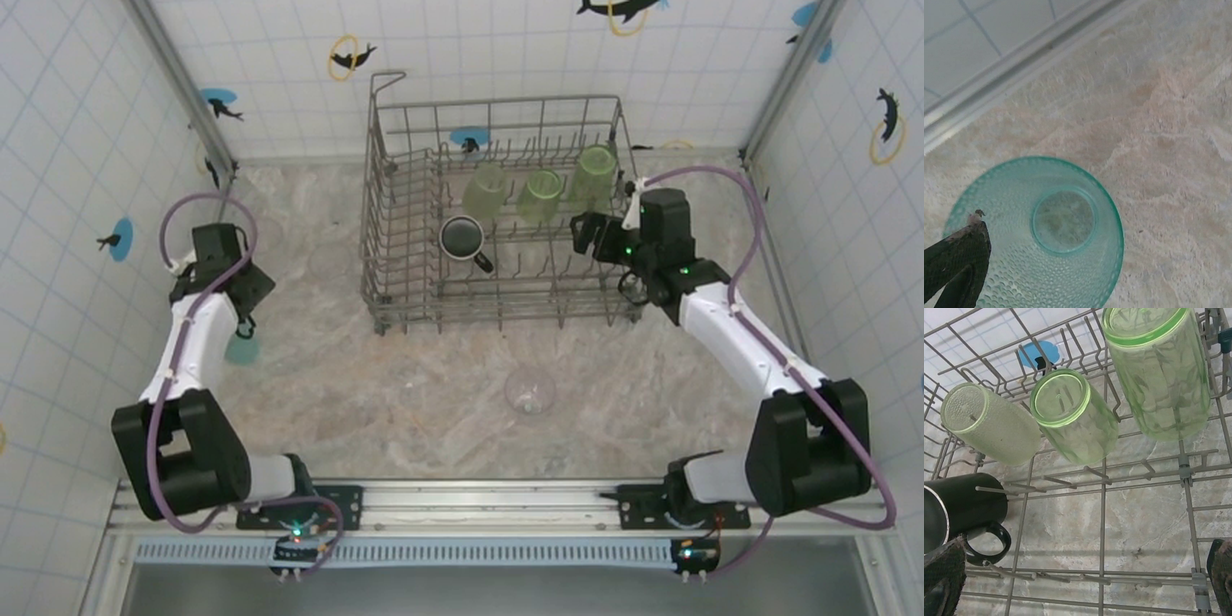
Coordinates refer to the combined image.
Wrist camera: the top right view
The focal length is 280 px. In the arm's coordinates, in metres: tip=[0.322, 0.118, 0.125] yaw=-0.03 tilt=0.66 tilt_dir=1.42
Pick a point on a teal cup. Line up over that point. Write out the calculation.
Teal cup: at (1045, 235)
Spot straight below the gripper: (1109, 211)
Offset right in the picture ≈ -0.047 m
Offset up in the picture ≈ -0.018 m
Picture right, in the arm's axes = (cos(yaw), sin(yaw)) = (cos(-0.03), sin(-0.03)) = (1.000, -0.030)
Picture up, in the arm's axes = (-sin(yaw), cos(yaw)) = (0.030, 1.000)
Move = offset right · picture right + offset up · picture up = -0.047 · (1.000, -0.030) + (-0.018) · (0.030, 1.000) = (-0.048, -0.017) m
Target = tip + move = (0.322, 0.118) + (-0.048, -0.017) = (0.274, 0.101) m
Length of the move = √((-0.048)² + (-0.017)²) = 0.051 m
Already lined up (within 0.02 m)? 0.051 ≥ 0.02, so no
